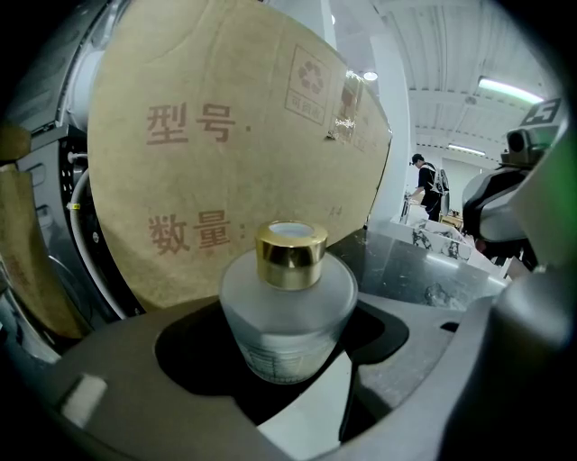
1. Distance of the spot at pixel 400,138 from the lens?
1) 39.5 cm 2) 56.2 cm 3) 27.8 cm 4) 79.9 cm
4)
2. Estimate the camera's range to the spot at pixel 251,129.
1) 8.8 cm 2) 5.6 cm
1)
3. Depth of the spot at pixel 366,245 minus depth of the spot at pixel 173,217?
1) 53.8 cm 2) 18.0 cm 3) 31.1 cm 4) 10.4 cm
2)
4. The spot at pixel 295,125 — depth?
1) 10.6 cm 2) 26.4 cm 3) 41.8 cm 4) 16.7 cm
1)
5. is the spot at pixel 220,151 further away than 4.8 cm from cam
1) Yes 2) No
1)
6. Tell me the distance between the spot at pixel 251,129 and the spot at pixel 295,125.
1) 2.2 cm 2) 1.1 cm 3) 8.1 cm 4) 4.2 cm
4)
7. How far apart, point to point, are the spot at pixel 220,151 and the spot at pixel 173,217?
1) 5.9 cm 2) 2.8 cm
1)
